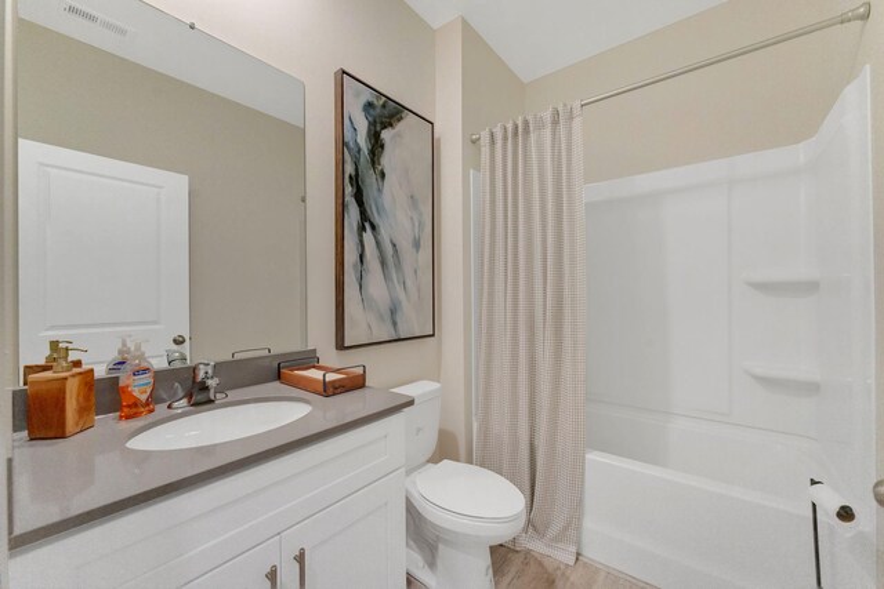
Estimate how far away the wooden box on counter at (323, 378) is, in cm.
128.3
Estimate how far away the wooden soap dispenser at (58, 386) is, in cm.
83.9
